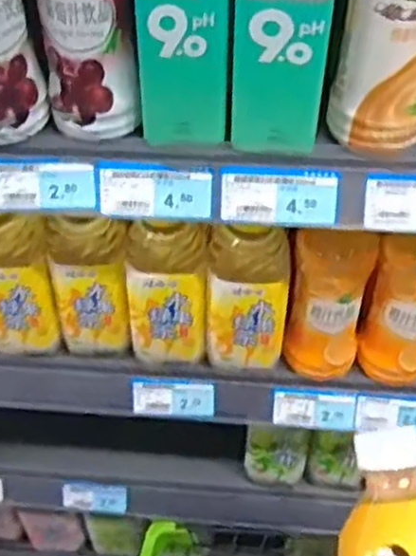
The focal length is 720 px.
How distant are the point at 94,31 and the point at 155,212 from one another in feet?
0.418

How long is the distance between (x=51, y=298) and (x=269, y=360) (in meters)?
0.209

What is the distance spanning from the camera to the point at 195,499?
994 millimetres

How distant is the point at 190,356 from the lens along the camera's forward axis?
0.685m

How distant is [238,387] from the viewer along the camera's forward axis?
2.334ft

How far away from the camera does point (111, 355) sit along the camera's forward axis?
2.325 feet

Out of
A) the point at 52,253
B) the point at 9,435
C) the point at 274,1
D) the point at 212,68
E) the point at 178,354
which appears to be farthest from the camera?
the point at 9,435

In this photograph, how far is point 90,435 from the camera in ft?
3.157

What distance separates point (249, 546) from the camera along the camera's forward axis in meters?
1.116

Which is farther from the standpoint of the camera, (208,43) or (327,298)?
(327,298)

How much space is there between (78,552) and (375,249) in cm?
76.6

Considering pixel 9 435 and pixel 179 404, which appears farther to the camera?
pixel 9 435

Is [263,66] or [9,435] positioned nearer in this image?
[263,66]

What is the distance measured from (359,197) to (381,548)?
233mm

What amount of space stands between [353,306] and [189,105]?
25.1 centimetres

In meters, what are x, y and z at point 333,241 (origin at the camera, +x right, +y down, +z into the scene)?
(0.100, -0.030, 0.584)

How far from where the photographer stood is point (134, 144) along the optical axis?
499 mm

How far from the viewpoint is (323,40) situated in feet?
1.393

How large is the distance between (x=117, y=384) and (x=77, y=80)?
1.153ft

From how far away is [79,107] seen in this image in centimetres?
47.3

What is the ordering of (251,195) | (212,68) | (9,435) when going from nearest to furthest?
(212,68) → (251,195) → (9,435)

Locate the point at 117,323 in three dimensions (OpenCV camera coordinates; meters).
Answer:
(-0.084, 0.041, 0.672)

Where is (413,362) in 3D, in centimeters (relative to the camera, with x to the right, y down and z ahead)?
(18.6, 7.6, 67.8)
